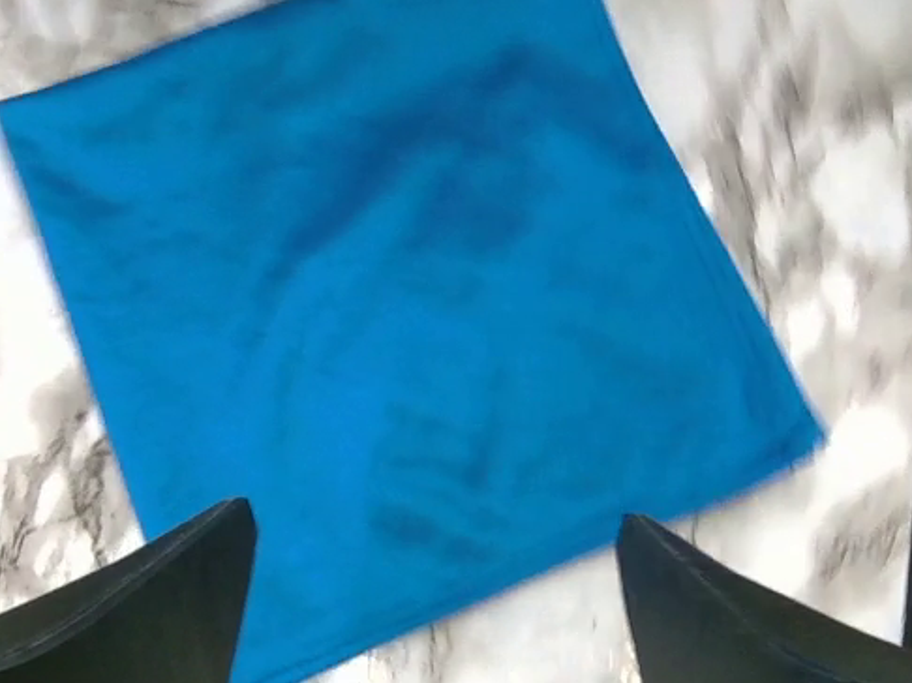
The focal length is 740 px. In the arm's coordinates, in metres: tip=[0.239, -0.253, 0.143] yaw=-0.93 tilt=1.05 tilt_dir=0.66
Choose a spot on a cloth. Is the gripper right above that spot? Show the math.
Cloth: at (402, 286)
Spot straight below the gripper: (456, 549)
Offset right in the picture ≈ -0.020 m
Offset up in the picture ≈ 0.100 m
Picture right, in the arm's axes = (cos(yaw), sin(yaw)) = (cos(-0.93), sin(-0.93)) = (0.598, -0.802)
Picture up, in the arm's axes = (-sin(yaw), cos(yaw)) = (0.802, 0.598)
Move = offset right × picture right + offset up × picture up = -0.020 × (0.598, -0.802) + 0.100 × (0.802, 0.598) = (0.068, 0.076) m
Goal = tip + move = (0.239, -0.253) + (0.068, 0.076) = (0.307, -0.177) m
Distance to move = √(0.068² + 0.076²) = 0.102 m
Lined up (within 0.02 m)? 0.102 ≥ 0.02, so no
